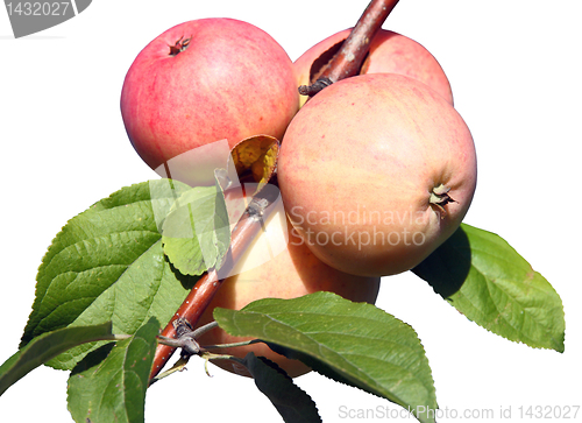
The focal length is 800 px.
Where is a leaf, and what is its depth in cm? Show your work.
Pixel: (109, 268)
Opposite edges: (23, 345), (179, 184)
Size in the image = √((179 − 23)² + (345 − 184)²) = 224 px
Actual size ≈ 7.7 cm
Distance from the camera = focal length × actual size / size in the image = 800 × 7.7 / 224 = 27.5 cm
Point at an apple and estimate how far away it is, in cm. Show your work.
Pixel: (376, 174)
Opposite edges: (334, 267), (416, 80)
Size in the image = √((416 − 334)² + (267 − 80)²) = 204 px
Actual size ≈ 6.5 cm
Distance from the camera = focal length × actual size / size in the image = 800 × 6.5 / 204 = 25.5 cm
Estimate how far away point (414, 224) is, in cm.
25.2
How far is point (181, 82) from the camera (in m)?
0.27
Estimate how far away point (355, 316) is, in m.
0.25
